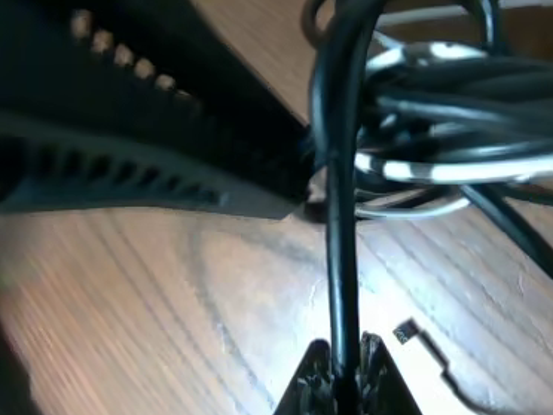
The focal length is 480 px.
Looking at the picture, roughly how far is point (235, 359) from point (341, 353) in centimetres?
16.1

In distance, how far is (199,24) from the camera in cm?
9.2

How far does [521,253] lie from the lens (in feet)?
0.536

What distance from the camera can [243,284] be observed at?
9.17 inches

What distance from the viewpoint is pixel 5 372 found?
1.108 ft

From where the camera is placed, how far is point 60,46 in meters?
0.076

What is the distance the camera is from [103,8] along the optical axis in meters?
0.084

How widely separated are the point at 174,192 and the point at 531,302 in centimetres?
13.1

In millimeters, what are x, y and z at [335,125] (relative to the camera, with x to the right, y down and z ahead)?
(11, -15, 86)

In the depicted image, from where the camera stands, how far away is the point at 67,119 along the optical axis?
0.247 ft

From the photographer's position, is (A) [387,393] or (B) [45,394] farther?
(B) [45,394]

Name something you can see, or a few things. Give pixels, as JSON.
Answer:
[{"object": "black strand", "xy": [339, 244]}]

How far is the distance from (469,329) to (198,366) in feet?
0.449

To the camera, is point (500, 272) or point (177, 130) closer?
point (177, 130)

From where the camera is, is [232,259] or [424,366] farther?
[232,259]

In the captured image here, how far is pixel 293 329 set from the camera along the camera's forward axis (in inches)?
8.49

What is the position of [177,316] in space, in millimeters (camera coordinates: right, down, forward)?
(-50, 56, 256)

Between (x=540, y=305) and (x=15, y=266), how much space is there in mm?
320
